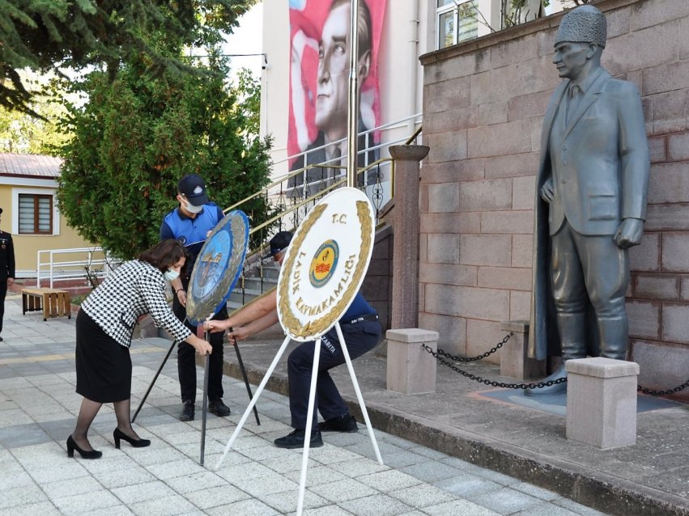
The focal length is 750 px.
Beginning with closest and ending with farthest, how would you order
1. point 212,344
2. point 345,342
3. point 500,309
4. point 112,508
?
point 112,508, point 345,342, point 212,344, point 500,309

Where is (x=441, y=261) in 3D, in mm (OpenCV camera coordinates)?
(1049, 39, 8055)

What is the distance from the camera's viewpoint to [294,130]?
1804cm

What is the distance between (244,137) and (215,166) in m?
0.89

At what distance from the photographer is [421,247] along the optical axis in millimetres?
8322

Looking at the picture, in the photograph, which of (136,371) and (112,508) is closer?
(112,508)

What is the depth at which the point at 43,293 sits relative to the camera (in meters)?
13.6

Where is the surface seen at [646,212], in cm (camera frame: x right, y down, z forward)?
(230, -35, 568)

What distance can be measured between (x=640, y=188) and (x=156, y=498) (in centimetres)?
381

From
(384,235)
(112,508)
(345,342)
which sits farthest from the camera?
(384,235)

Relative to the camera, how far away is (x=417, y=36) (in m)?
14.7

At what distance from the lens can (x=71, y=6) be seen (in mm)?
6102

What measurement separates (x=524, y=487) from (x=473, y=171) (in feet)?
13.4

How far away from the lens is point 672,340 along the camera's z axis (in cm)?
590

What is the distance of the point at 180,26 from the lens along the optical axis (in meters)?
7.31

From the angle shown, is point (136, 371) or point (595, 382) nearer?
point (595, 382)

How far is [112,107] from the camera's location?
38.4 ft

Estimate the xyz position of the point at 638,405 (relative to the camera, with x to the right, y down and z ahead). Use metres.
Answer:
(2.24, 1.12, 5.66)

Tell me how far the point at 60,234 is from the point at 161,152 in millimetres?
16494

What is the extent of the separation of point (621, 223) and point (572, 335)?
1.00m

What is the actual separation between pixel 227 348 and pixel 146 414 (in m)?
2.90

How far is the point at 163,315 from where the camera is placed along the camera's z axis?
4.73 metres

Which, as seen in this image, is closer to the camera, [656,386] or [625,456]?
[625,456]
